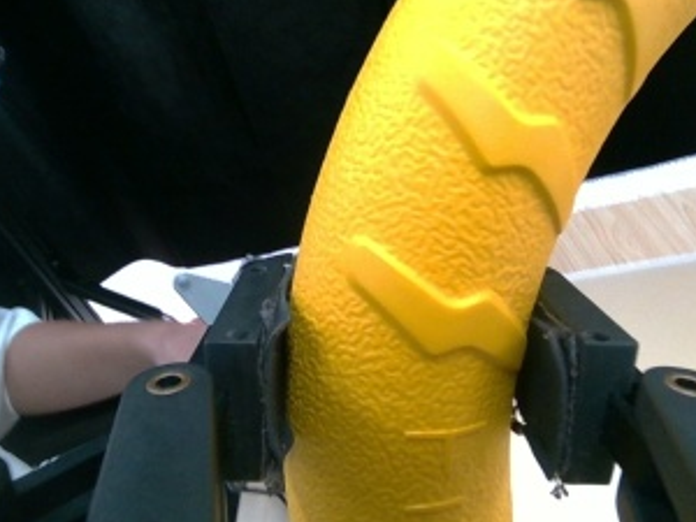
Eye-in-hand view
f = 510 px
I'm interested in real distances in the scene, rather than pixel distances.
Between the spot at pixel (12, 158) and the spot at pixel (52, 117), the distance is 6.6 inches.
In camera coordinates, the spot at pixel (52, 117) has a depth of 46.9 inches.
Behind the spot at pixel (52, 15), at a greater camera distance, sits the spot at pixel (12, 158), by 7.9 inches.
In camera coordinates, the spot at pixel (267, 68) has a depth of 43.9 inches.
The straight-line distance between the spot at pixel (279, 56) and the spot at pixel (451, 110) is 44.4 inches.
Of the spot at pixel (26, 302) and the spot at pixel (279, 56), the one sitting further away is the spot at pixel (26, 302).
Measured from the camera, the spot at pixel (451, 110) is 2.7 inches away.
